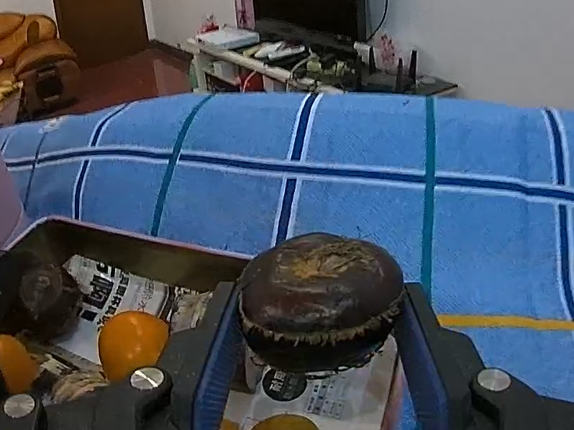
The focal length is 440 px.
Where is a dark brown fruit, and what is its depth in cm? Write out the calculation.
Pixel: (320, 300)
Opposite edges: (239, 319), (404, 289)
Span in pixels = √((404 - 239)² + (319 - 289)²) = 168 px
Actual span ≈ 4.1 cm
Depth = focal length × actual span / span in pixels = 440 × 4.1 / 168 = 10.7 cm
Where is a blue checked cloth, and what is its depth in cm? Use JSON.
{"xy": [526, 203], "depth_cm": 22.9}
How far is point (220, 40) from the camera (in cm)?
209.9
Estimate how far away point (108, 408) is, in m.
0.063
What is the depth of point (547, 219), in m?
0.223
